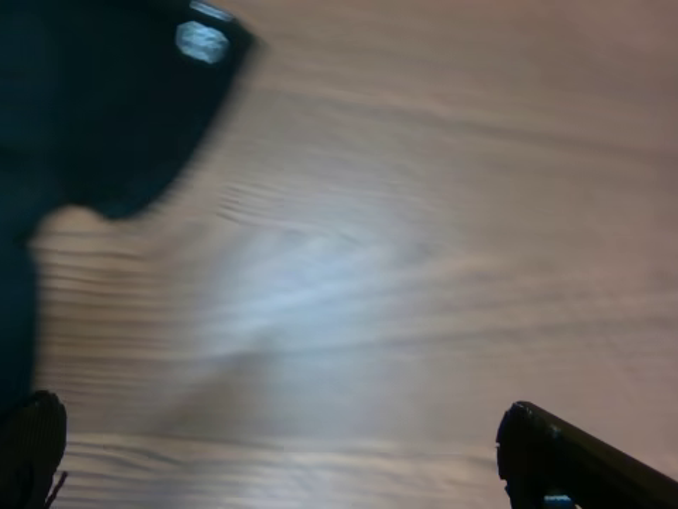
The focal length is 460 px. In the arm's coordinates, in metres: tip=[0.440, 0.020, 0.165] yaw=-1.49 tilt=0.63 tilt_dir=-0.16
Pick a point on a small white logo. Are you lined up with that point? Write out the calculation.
Small white logo: at (201, 40)
Where the gripper would land, going straight down: (232, 360)
Offset right in the image ~ -0.024 m
Offset up in the image ~ 0.187 m
Image right, in the arm's axes = (cos(yaw), sin(yaw)) = (cos(-1.49), sin(-1.49)) = (0.081, -0.997)
Image up, in the arm's axes = (-sin(yaw), cos(yaw)) = (0.997, 0.081)
Move = offset right * image right + offset up * image up = -0.024 * (0.081, -0.997) + 0.187 * (0.997, 0.081) = (0.184, 0.039) m
Goal = tip + move = (0.440, 0.020) + (0.184, 0.039) = (0.624, 0.059) m
Length of the move = sqrt(0.184**2 + 0.039**2) = 0.188 m
Lined up (within 0.02 m)? 0.188 >= 0.02, so no
